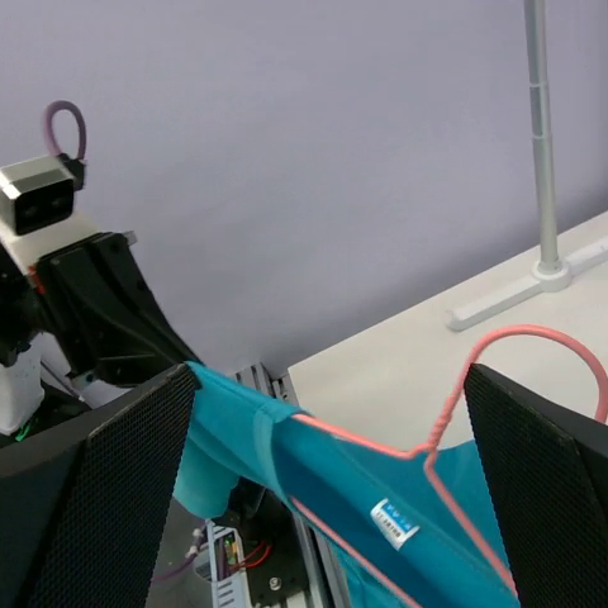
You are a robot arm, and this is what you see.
Q: What is the current distance between the fingertips and the cloth at pixel [243, 431]? Reply in plain English.
A: The gap from the gripper tips to the cloth at pixel [243, 431] is around 17.9 cm.
